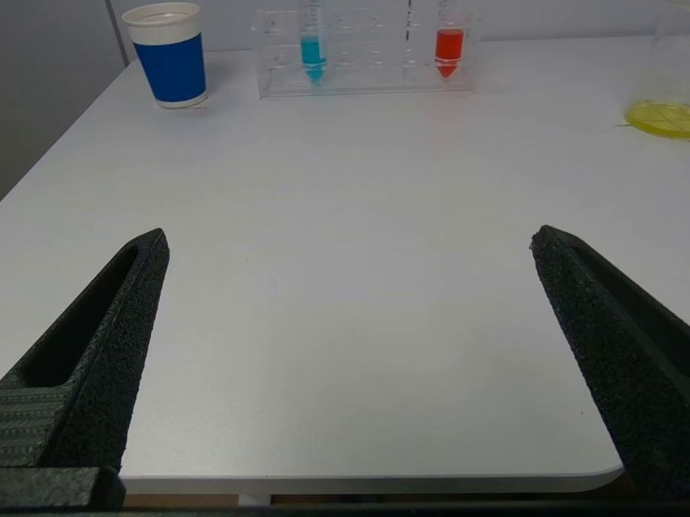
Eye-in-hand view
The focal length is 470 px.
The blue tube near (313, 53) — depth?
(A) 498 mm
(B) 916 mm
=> (A)
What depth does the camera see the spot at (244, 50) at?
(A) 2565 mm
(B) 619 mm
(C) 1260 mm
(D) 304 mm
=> (B)
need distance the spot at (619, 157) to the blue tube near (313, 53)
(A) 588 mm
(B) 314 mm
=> (B)
